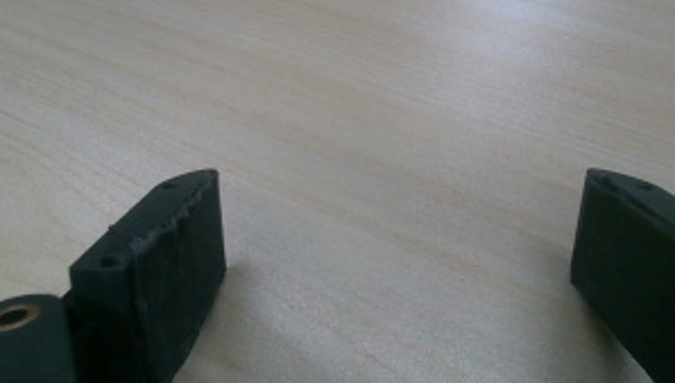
the surface at (549, 241) depth (from camera) ... 11 cm
depth reading for the surface at (438, 354) ... 10 cm
distance from camera to the surface at (241, 241) ... 11 cm
which nearer the surface at (327, 137) or the surface at (660, 28) ... the surface at (327, 137)
camera-to-surface at (198, 209) distance ... 8 cm
